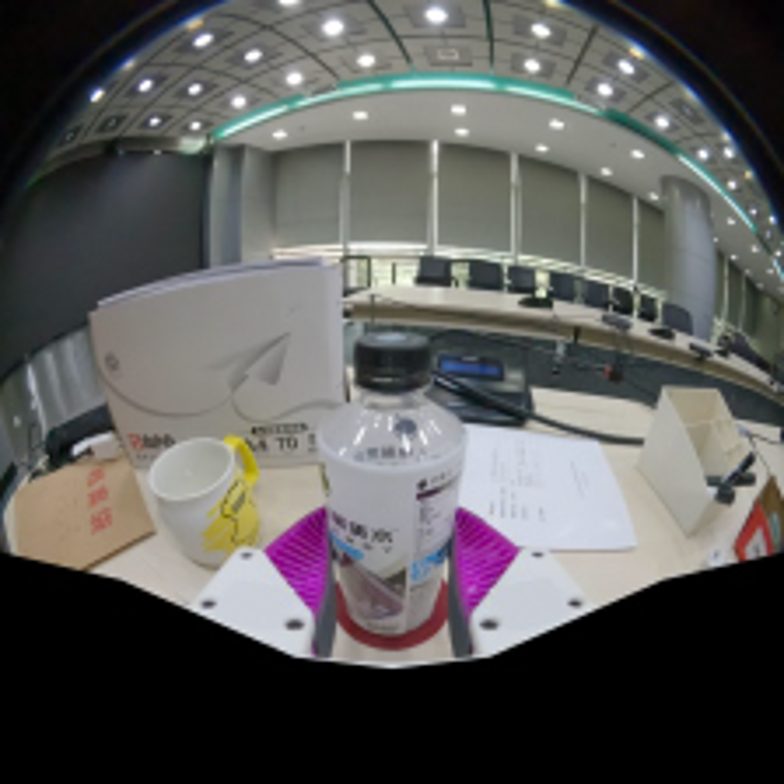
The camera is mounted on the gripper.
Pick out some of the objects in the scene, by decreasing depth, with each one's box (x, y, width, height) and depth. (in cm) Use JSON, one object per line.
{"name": "black office chair", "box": [612, 287, 22, 28], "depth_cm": 425.6}
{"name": "black office chair", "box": [508, 266, 28, 28], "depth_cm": 425.3}
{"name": "black office chair", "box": [413, 256, 42, 31], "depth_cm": 415.1}
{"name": "black office chair", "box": [550, 273, 28, 28], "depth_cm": 412.9}
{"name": "black office chair", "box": [469, 259, 35, 31], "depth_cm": 407.2}
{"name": "black office chair", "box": [584, 280, 28, 32], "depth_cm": 397.3}
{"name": "white paper sheet", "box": [458, 424, 179, 126], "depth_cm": 30.0}
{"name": "white mug", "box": [150, 438, 109, 129], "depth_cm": 23.6}
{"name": "red coaster", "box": [336, 581, 112, 70], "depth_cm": 17.5}

